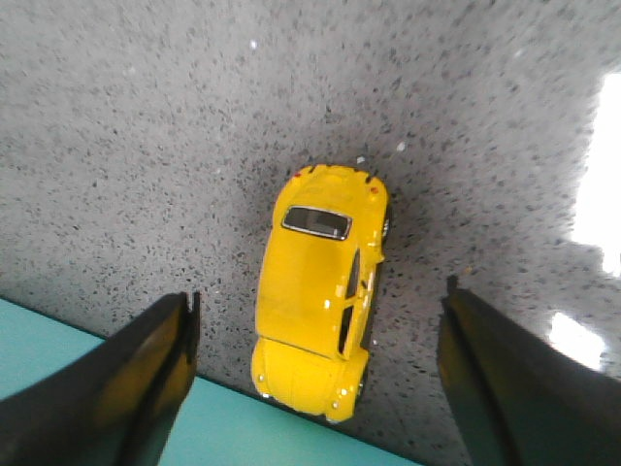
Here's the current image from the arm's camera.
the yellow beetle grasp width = 0.04 m
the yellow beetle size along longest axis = 0.10 m
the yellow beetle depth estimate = 0.17 m
